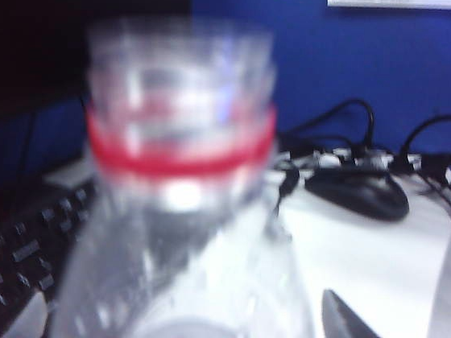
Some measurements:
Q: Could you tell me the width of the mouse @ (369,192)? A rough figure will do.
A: 2 inches
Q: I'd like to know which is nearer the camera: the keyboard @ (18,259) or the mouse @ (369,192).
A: The keyboard
